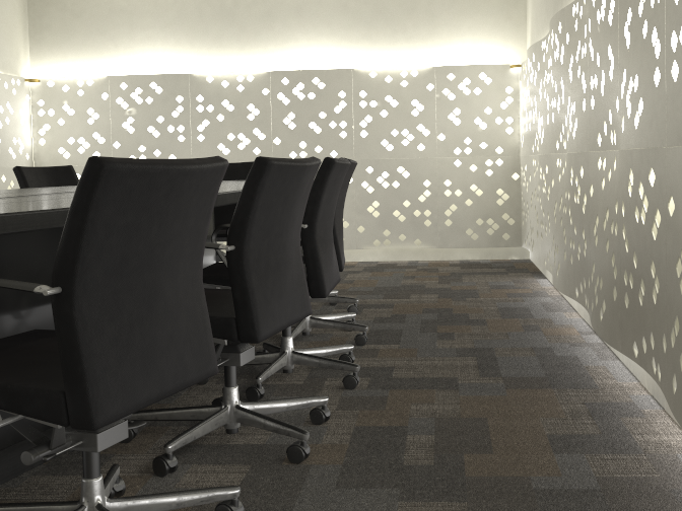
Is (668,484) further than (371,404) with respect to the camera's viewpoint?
No

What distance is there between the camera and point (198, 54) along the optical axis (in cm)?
666

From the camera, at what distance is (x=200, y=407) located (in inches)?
95.9

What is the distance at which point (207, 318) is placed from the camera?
6.09 feet

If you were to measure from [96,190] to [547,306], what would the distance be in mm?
3325

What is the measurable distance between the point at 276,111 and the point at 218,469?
4558 millimetres

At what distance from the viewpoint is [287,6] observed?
21.5 ft

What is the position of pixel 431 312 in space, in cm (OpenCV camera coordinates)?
(44, 28, 436)

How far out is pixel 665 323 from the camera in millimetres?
2285

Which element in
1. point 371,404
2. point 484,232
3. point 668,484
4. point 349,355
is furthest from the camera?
point 484,232

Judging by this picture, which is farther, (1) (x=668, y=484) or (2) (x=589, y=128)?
(2) (x=589, y=128)

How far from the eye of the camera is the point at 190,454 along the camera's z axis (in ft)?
7.69

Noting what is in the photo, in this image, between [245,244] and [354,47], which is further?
[354,47]

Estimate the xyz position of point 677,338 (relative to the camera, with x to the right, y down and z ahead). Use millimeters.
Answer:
(808, 199, 2141)

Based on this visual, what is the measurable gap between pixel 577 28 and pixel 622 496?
2279 mm

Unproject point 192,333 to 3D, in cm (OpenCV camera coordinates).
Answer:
(-29, 15, 178)

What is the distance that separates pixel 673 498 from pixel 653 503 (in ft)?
0.19

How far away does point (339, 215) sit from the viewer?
3609 mm

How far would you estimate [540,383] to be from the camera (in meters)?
2.94

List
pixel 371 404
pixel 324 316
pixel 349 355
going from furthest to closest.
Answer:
1. pixel 324 316
2. pixel 349 355
3. pixel 371 404

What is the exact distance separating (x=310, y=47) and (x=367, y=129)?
76cm

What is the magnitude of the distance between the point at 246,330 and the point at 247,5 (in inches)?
192

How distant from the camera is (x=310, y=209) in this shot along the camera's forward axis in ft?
9.29
